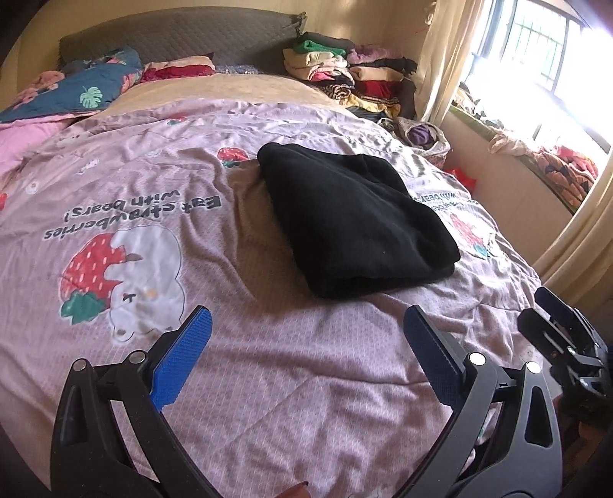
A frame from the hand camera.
the surface at column 382, row 122 depth from viewpoint: 147.4 cm.
spatial distance the surface at column 406, row 294 to the surface at column 382, row 343: 6.8 cm.
depth at the surface at column 375, row 115: 154.2 cm.
